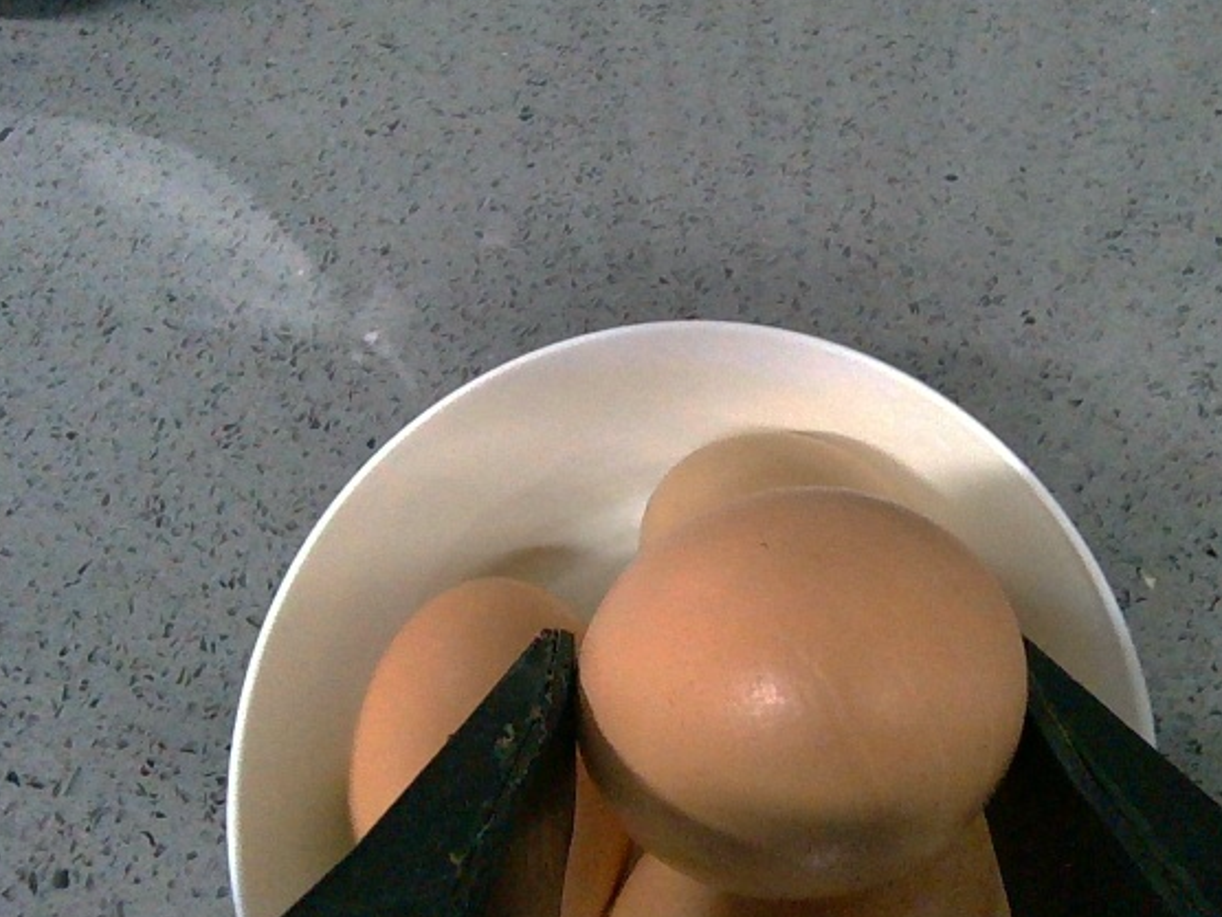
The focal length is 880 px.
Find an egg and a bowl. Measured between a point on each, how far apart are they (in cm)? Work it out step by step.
Egg: pixel (805, 669), depth ≈ 7.4 cm
Bowl: pixel (526, 471), depth ≈ 14.6 cm
Gap in the image plane ≈ 4.0 cm
Depth gap = 14.6 − 7.4 = 7.2 cm
Straight-line distance = √(gap in the image plane² + depth gap²) = √(4.0² + 7.2²) = 8.2 cm
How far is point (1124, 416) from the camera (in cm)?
17.9
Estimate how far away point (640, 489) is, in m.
0.15
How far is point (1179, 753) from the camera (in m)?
0.15
